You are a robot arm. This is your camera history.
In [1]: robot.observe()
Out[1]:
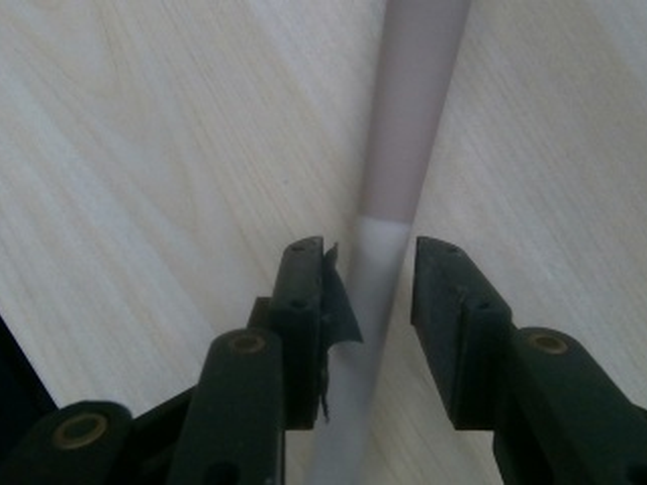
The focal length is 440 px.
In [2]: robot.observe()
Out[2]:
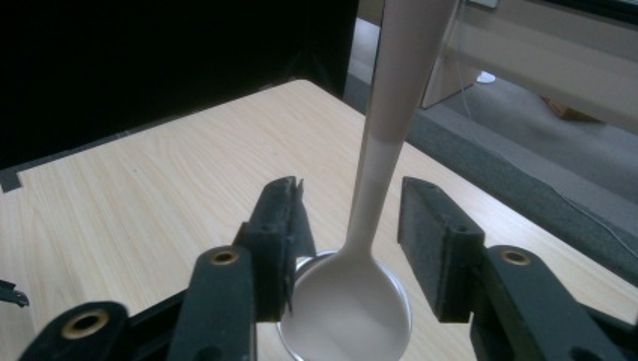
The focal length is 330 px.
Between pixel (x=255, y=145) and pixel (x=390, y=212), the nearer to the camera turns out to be pixel (x=390, y=212).
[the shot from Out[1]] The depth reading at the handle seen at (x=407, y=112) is 0.088 m.
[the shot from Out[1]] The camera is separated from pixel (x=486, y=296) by 0.072 m.
